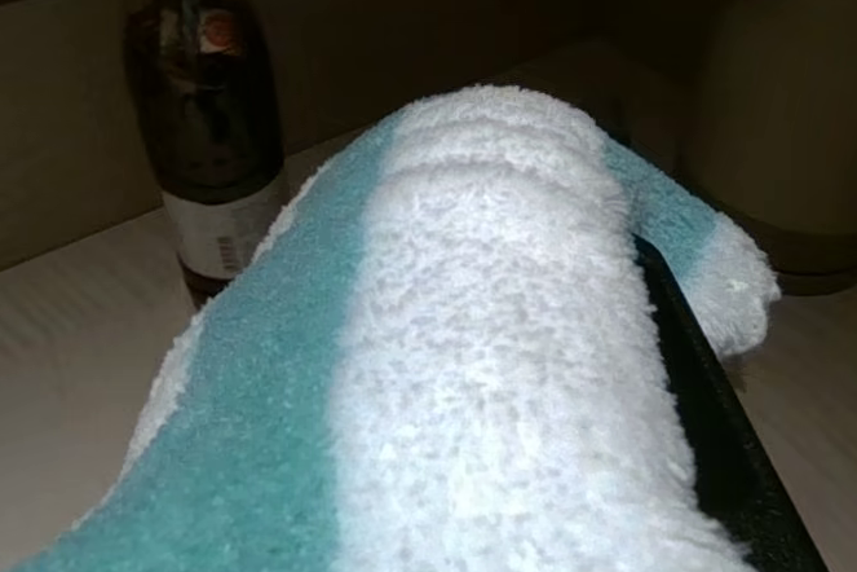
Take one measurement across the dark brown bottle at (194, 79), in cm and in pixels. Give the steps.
Real size ≈ 6.3 cm
Edge pixels: (131, 96), (271, 59)
Size in pixels = √((271 − 131)² + (96 − 59)²) = 145 px
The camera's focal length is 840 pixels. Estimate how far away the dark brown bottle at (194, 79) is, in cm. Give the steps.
Depth = focal length × real size / size in pixels = 840 × 6.3 / 145 = 36.5 cm
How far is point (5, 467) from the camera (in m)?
0.394
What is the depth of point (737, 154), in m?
0.468
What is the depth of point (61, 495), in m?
0.386
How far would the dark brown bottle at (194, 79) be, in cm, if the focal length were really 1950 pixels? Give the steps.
Depth = focal length × real size / size in pixels = 1950 × 6.3 / 145 = 84.7 cm
